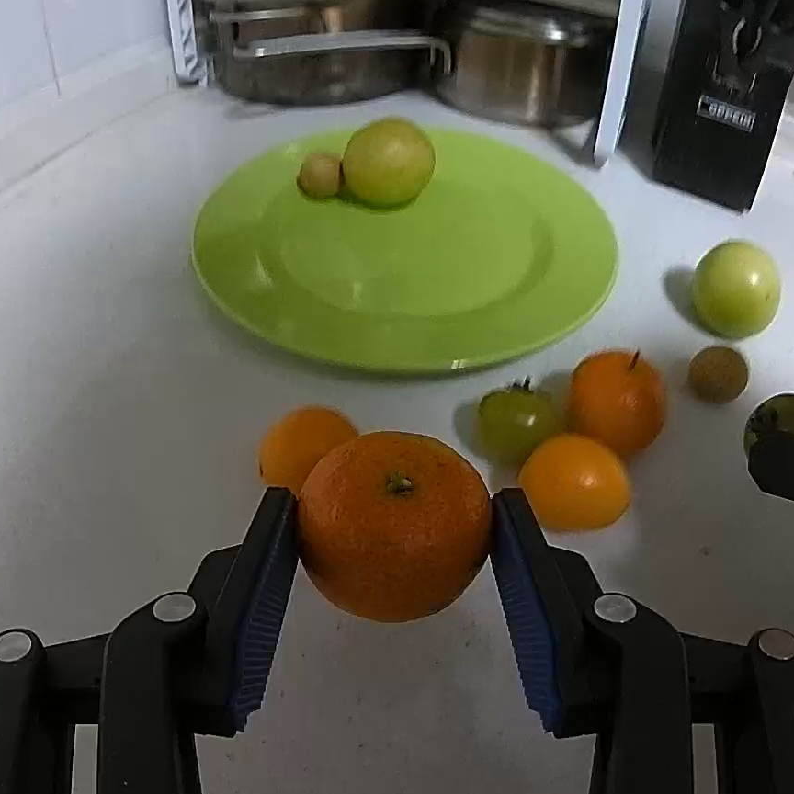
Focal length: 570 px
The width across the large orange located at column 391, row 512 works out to 1.4 inches.
